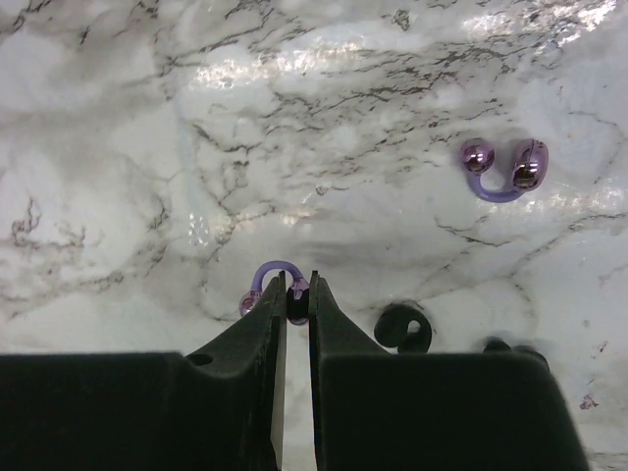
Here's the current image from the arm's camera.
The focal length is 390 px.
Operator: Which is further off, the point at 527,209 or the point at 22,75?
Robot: The point at 22,75
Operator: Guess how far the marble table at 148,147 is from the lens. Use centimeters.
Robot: ~17.5 cm
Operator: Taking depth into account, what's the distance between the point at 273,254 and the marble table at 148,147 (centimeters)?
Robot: ~7.5 cm
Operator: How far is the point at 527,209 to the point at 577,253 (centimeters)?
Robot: ~2.7 cm
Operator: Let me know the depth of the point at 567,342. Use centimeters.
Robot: ~16.6 cm
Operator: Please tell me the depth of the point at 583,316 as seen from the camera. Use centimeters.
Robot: ~16.0 cm
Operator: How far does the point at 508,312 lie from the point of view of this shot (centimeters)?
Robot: ~16.6 cm
